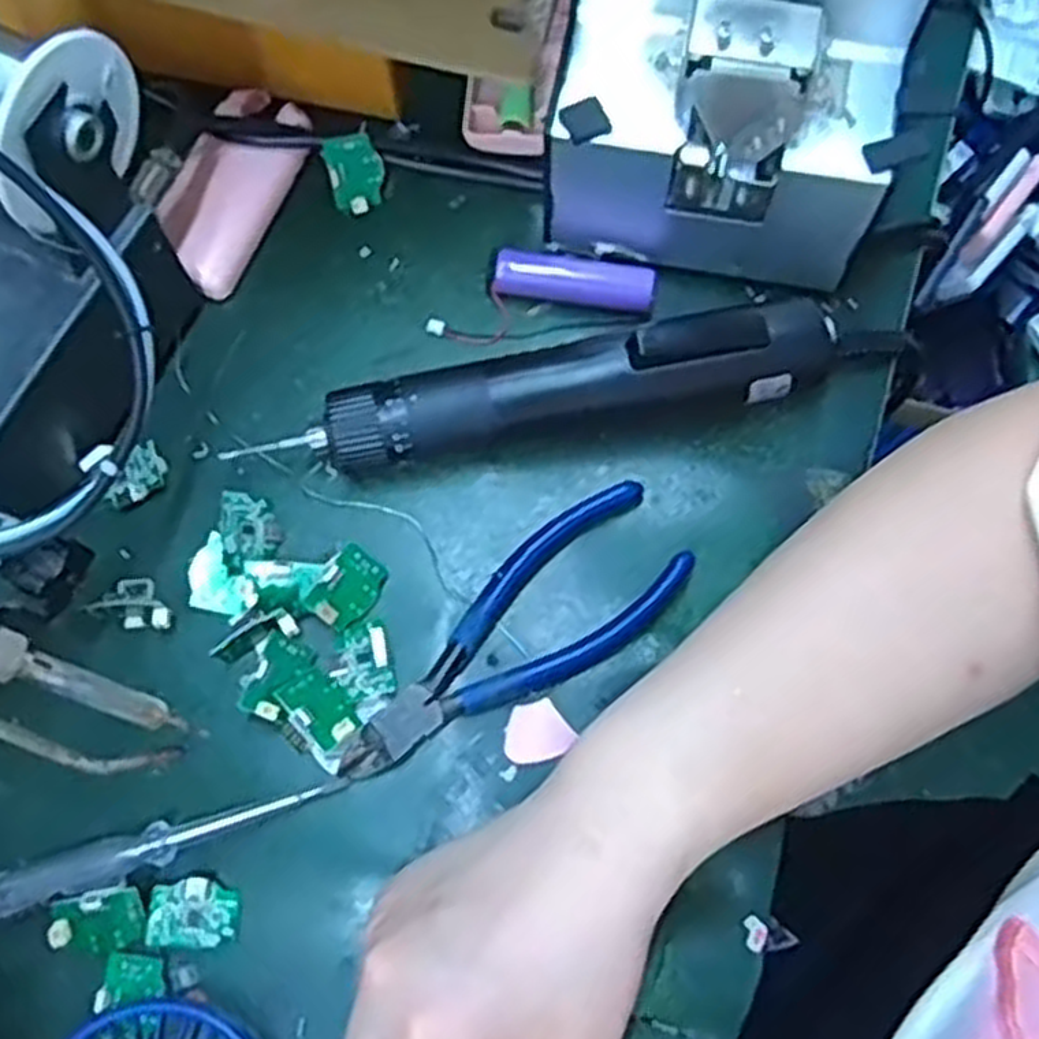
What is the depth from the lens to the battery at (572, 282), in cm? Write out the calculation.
Edge pixels: (492, 269), (654, 292)
True span across the line of sight ≈ 6.9 cm
Apparent span = sqrt((654 - 492)^2 + (292 - 269)^2) = 164 px
Focal length ≈ 1020 px
Distance from the camera = focal length * true span / apparent span = 1020 * 6.9 / 164 = 42.9 cm
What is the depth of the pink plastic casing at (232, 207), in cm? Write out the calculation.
Edge pixels: (292, 102), (192, 282)
True span across the line of sight ≈ 9.0 cm
Apparent span = sqrt((292 - 192)^2 + (282 - 102)^2) = 206 px
Distance from the camera = focal length * true span / apparent span = 1020 * 9.0 / 206 = 44.6 cm
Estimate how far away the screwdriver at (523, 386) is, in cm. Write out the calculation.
Edge pixels: (218, 456), (892, 334)
True span across the line of sight ≈ 27.2 cm
Apparent span = sqrt((892 - 218)^2 + (456 - 334)^2) = 685 px
Distance from the camera = focal length * true span / apparent span = 1020 * 27.2 / 685 = 40.5 cm
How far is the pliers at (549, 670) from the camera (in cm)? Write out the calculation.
Edge pixels: (339, 774), (640, 485)
True span across the line of sight ≈ 16.0 cm
Apparent span = sqrt((640 - 339)^2 + (774 - 485)^2) = 417 px
Distance from the camera = focal length * true span / apparent span = 1020 * 16.0 / 417 = 39.1 cm
